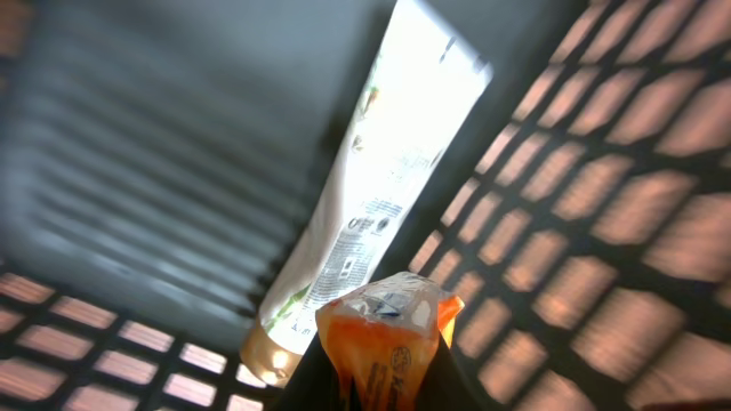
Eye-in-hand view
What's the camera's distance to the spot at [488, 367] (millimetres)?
About 149 millimetres.
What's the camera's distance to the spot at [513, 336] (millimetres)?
About 145 millimetres.
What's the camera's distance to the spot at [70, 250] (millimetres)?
About 219 millimetres.
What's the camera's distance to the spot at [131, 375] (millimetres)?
About 194 millimetres.
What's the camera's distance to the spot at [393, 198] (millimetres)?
About 198 millimetres.
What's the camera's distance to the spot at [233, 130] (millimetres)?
About 212 millimetres.
